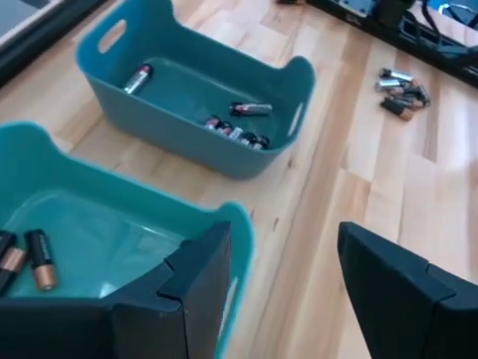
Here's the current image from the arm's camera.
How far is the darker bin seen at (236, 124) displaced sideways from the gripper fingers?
1.4 in to the left
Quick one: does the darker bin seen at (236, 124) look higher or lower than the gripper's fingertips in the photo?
higher
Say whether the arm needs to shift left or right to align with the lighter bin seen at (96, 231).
left
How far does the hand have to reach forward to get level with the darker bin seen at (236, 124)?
10.9 in
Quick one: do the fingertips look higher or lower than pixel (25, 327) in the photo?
higher
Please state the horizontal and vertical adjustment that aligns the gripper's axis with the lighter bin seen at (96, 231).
5.9 in to the left, 3.1 in down
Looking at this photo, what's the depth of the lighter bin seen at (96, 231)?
10.9 in
